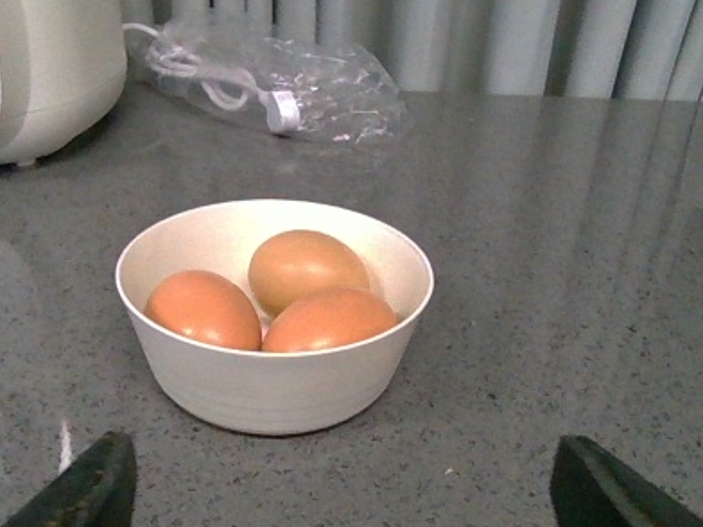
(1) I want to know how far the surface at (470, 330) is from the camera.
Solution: 32.8cm.
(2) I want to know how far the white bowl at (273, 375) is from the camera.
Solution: 22.5cm.
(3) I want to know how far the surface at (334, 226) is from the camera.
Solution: 31.5cm.
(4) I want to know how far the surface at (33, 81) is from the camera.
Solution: 41.7cm.
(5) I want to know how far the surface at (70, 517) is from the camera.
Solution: 7.5cm.
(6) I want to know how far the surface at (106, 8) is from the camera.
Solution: 48.7cm.
